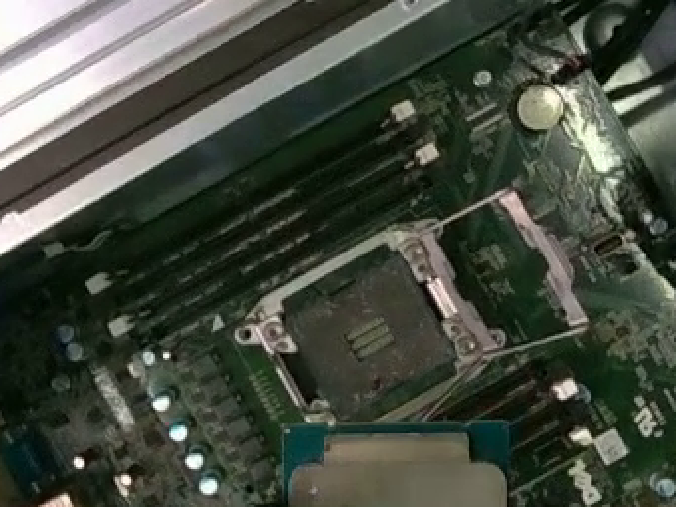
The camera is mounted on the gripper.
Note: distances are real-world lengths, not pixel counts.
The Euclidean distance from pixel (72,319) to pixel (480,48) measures 216 millimetres.
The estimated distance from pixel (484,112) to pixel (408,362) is 115 millimetres.
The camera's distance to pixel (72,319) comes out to 351 millimetres.
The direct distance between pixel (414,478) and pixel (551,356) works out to 208 millimetres.
